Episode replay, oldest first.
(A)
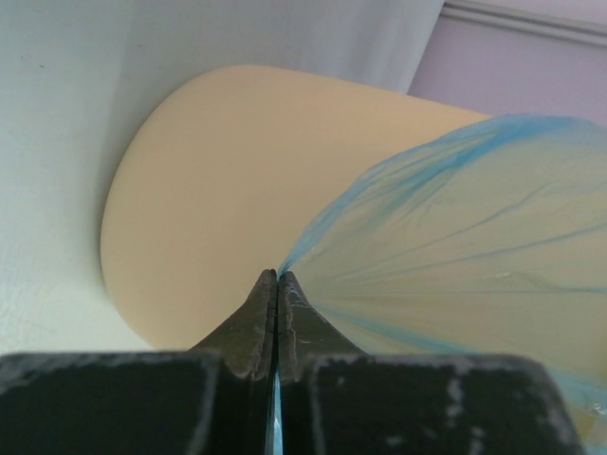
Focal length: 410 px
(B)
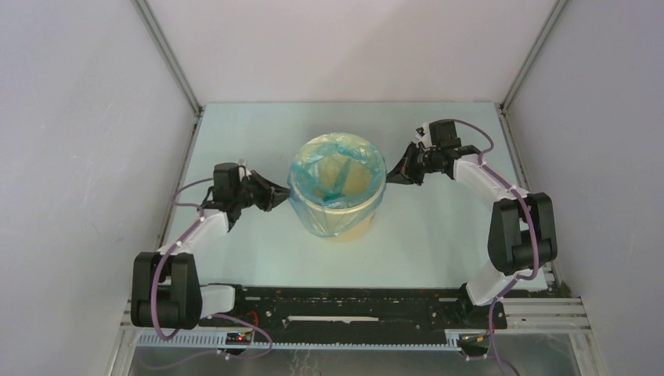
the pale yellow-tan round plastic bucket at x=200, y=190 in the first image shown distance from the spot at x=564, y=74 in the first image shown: 85.2 cm
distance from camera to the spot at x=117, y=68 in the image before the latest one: 19.2 cm
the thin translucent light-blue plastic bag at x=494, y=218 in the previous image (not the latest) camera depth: 16.3 cm
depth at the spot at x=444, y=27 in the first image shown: 86.2 cm
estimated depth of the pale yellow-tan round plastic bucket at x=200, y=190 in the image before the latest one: 20.0 cm
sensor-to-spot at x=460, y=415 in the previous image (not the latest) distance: 3.0 cm
